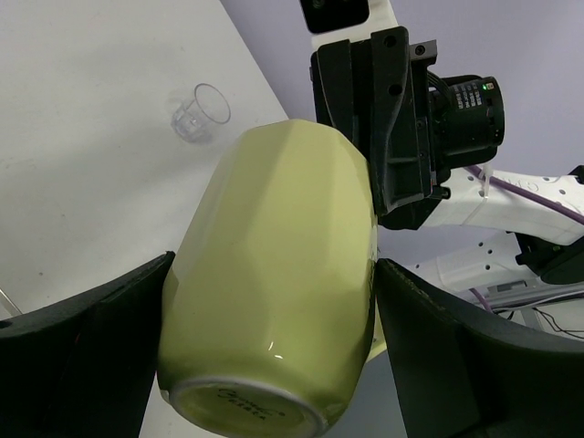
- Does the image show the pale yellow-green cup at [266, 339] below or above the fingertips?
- below
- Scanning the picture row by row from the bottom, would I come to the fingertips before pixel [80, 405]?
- no
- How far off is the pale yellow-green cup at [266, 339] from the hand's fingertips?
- 2.2 in
